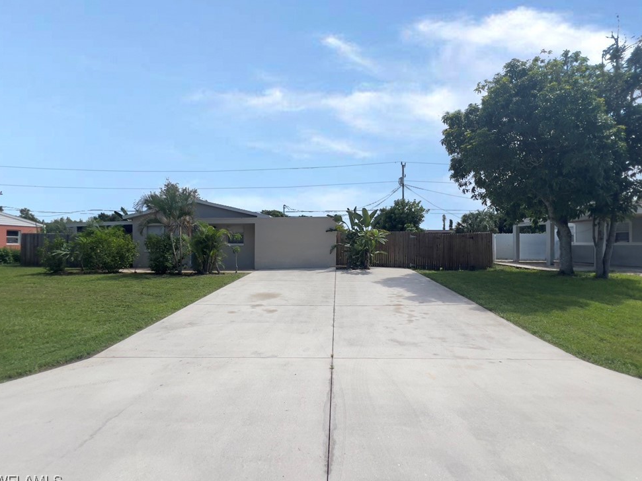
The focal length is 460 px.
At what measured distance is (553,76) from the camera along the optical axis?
1575 centimetres

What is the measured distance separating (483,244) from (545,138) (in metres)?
7.04

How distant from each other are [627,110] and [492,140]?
535 cm

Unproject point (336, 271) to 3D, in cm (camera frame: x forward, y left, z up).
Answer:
(1873, -62, -128)

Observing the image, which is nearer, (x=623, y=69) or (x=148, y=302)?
(x=148, y=302)

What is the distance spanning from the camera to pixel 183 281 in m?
16.1

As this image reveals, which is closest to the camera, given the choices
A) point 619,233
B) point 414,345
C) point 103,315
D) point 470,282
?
point 414,345

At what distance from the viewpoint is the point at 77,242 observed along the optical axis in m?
19.9

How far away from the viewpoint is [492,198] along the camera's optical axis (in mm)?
16731

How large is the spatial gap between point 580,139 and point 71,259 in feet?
67.1

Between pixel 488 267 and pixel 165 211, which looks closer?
pixel 165 211

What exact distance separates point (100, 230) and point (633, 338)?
19.2 metres

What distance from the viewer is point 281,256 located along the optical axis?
20773 mm

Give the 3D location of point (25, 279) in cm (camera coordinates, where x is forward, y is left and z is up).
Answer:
(1735, 1120, -149)

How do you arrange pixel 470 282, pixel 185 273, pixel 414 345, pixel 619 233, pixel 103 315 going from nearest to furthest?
1. pixel 414 345
2. pixel 103 315
3. pixel 470 282
4. pixel 185 273
5. pixel 619 233

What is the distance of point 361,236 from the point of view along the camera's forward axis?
1957 centimetres

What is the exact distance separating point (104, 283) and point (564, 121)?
51.6ft

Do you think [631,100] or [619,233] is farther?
[619,233]

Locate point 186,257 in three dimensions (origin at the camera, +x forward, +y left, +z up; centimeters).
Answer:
(1915, 561, -71)

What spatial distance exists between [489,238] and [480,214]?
63.1 feet

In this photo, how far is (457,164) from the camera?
19234 mm

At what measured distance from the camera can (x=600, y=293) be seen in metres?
13.6

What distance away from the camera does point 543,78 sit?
1558 centimetres
